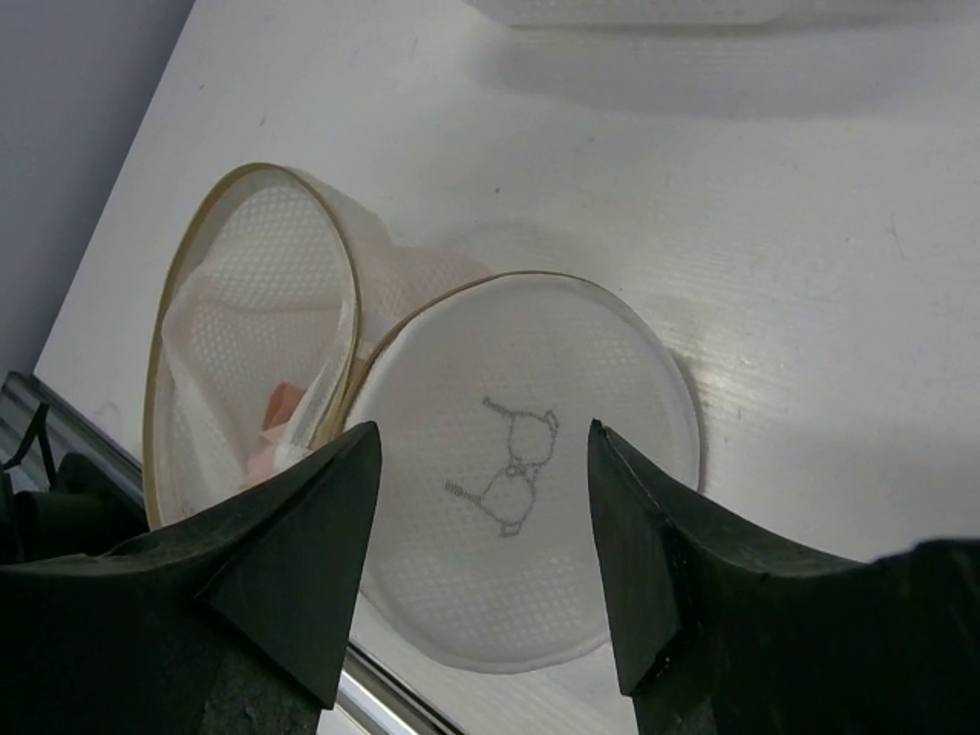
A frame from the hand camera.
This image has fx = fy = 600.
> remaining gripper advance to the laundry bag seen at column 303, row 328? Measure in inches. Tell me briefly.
Approximately 5.1 inches.
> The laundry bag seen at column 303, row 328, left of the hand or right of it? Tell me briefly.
Easy: left.
